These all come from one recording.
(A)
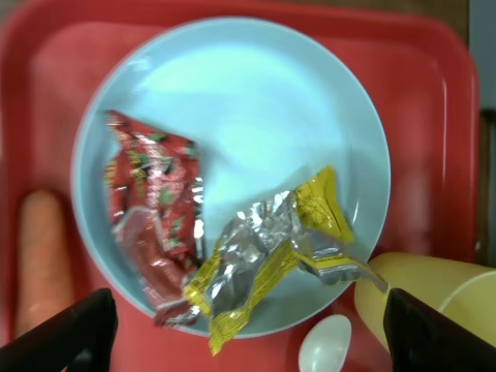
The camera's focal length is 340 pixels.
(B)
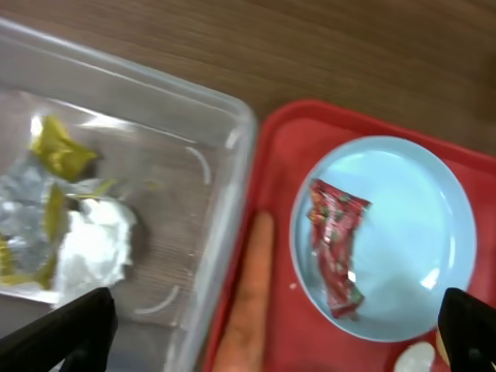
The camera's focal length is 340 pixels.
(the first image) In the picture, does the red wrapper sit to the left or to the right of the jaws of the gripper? Left
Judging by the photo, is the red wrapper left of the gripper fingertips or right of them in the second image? Right
